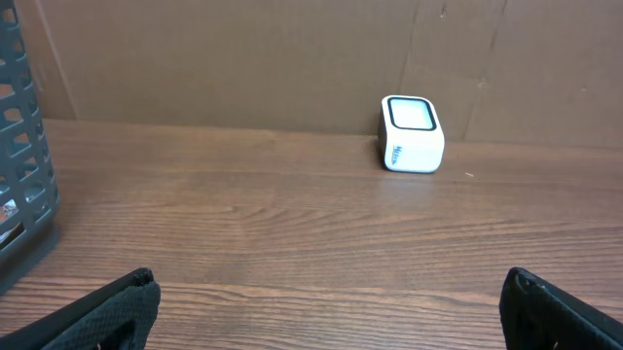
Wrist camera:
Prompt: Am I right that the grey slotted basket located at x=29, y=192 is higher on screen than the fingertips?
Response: Yes.

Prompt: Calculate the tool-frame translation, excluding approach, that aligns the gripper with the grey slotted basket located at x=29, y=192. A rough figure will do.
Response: Left by 28 centimeters, down by 8 centimeters.

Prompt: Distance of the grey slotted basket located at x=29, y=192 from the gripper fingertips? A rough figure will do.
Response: Roughly 35 centimeters.

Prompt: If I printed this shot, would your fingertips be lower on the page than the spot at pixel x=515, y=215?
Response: Yes.

